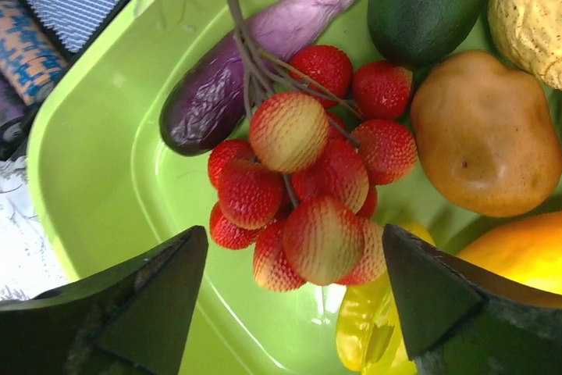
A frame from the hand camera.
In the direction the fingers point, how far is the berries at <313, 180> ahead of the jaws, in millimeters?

About 24mm along the axis.

